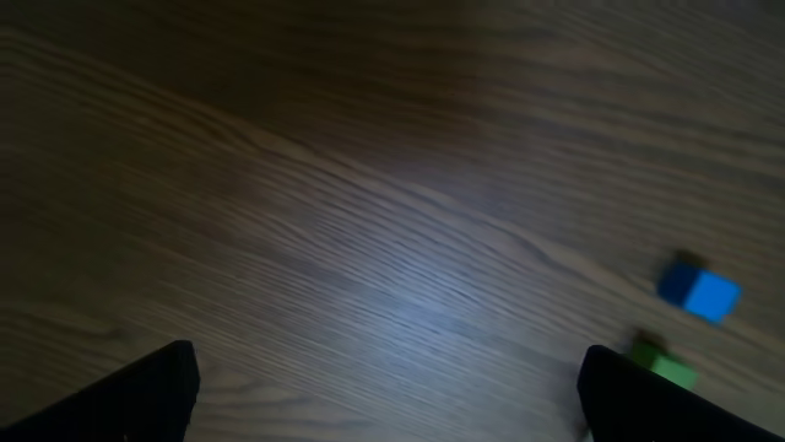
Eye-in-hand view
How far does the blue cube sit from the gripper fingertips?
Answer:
0.238 metres.
